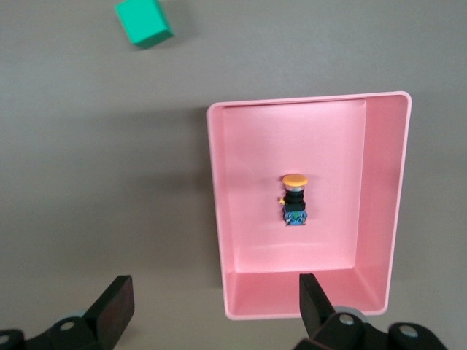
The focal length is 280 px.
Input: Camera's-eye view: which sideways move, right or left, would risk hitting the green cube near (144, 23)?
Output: Left.
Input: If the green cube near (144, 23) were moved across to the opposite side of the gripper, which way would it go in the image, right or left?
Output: Right.
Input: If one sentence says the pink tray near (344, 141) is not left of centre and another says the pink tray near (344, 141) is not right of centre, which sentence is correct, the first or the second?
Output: The first.
